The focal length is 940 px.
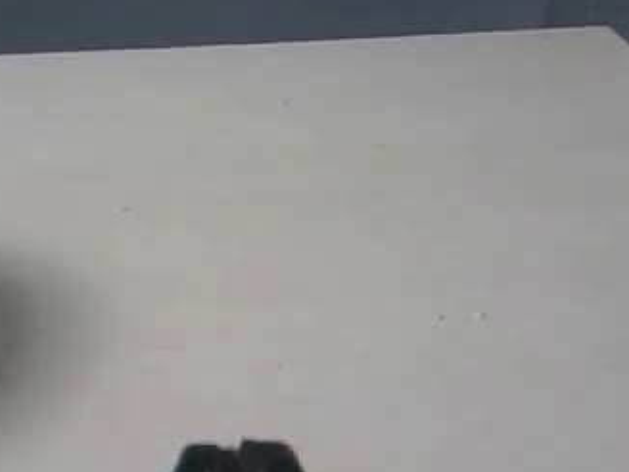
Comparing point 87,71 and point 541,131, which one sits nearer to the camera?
point 541,131

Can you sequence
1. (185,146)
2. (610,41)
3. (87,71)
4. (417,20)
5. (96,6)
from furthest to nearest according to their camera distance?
(417,20) → (96,6) → (610,41) → (87,71) → (185,146)

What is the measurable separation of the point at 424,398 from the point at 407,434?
0.074ft

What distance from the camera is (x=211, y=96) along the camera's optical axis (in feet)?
1.97

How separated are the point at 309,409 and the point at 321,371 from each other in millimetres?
23

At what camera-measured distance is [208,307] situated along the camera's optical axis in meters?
0.42

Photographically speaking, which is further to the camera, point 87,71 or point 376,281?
point 87,71

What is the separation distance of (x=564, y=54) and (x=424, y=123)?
0.15 meters

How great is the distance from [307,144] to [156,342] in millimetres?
191

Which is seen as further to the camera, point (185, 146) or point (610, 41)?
point (610, 41)

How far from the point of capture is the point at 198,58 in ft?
2.13

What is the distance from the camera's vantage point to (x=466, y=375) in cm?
39.9

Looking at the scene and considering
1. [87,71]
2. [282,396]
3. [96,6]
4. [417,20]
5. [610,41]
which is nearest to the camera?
[282,396]

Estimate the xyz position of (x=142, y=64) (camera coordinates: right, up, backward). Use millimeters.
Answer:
(-116, 116, -637)

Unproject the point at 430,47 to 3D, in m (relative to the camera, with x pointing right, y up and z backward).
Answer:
(0.081, 0.133, -0.678)

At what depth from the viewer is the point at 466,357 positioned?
407 mm

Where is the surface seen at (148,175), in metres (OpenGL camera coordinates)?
(-0.092, 0.033, -0.518)

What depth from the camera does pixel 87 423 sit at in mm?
363

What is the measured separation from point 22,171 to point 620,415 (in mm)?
329

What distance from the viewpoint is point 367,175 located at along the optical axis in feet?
1.73

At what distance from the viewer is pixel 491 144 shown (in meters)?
0.56

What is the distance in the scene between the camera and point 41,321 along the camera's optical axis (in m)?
0.41

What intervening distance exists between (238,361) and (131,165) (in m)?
0.17
